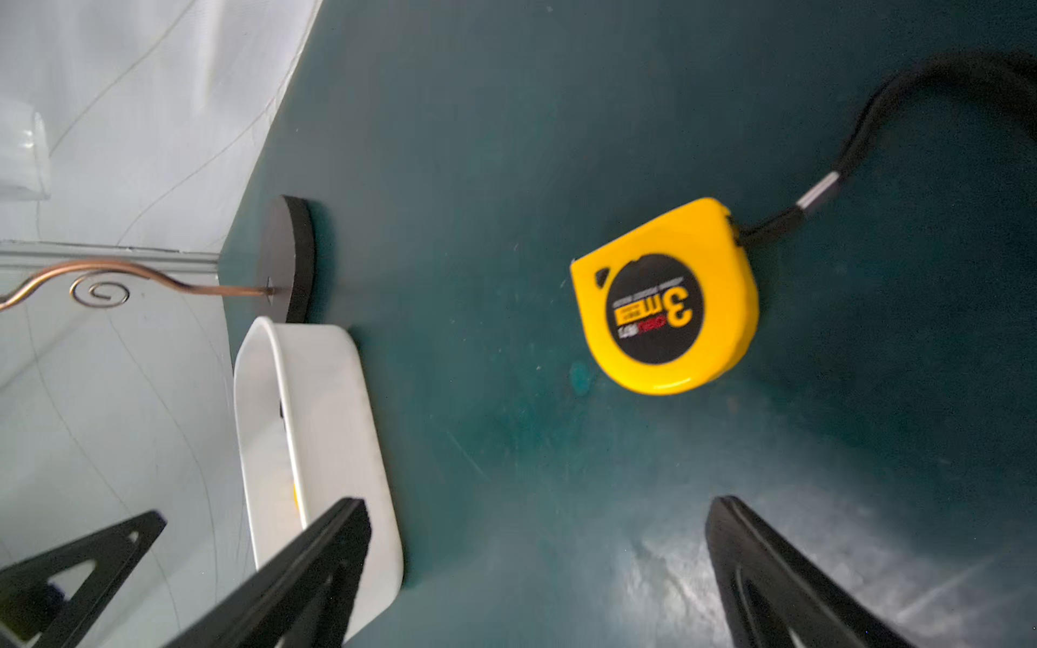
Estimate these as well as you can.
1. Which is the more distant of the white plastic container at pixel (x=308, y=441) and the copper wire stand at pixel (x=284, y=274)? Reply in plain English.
The copper wire stand lies farther out.
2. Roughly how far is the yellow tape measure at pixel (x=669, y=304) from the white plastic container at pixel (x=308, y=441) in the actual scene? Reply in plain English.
I'd say 26.3 cm.
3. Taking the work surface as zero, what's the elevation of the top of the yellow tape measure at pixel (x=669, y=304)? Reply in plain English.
Its top is 2.8 cm up.
